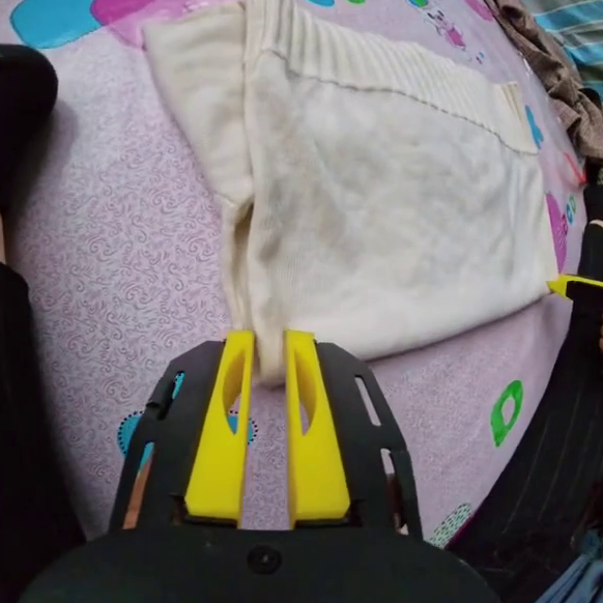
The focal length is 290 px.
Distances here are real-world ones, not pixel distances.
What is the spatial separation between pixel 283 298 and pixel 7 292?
0.158m

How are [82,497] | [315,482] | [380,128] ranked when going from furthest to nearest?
[380,128], [82,497], [315,482]

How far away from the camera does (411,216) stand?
0.740 ft

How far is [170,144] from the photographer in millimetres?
162

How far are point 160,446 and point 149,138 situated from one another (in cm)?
18.2

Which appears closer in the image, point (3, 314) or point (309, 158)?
point (3, 314)

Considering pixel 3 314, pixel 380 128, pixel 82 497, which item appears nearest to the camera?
pixel 3 314

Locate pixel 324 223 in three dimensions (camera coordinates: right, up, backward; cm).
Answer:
(1.6, 5.2, -18.9)

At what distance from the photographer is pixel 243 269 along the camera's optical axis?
0.172 meters

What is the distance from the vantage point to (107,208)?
0.147 meters

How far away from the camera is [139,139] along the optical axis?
154 mm

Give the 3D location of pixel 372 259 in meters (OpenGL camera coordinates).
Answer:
(0.052, 0.031, -0.209)

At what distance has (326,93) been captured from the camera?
19.2 centimetres

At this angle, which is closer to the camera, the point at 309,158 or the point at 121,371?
the point at 121,371

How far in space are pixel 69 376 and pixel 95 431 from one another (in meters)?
0.040

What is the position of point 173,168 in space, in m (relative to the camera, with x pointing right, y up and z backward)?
(-0.078, 0.087, -0.163)

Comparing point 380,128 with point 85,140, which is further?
point 380,128

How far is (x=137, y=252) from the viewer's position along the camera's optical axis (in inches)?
6.11

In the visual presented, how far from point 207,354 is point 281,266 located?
0.090m

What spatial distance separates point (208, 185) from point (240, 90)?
0.227ft

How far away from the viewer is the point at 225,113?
0.530ft

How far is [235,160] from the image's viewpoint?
6.35 inches

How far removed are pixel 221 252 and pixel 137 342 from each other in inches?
3.00
